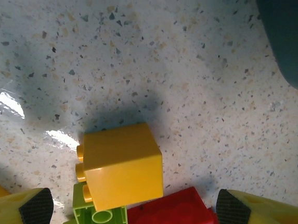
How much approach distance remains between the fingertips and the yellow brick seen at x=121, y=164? 9 mm.
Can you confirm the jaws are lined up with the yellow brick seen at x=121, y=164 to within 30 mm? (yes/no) Yes.
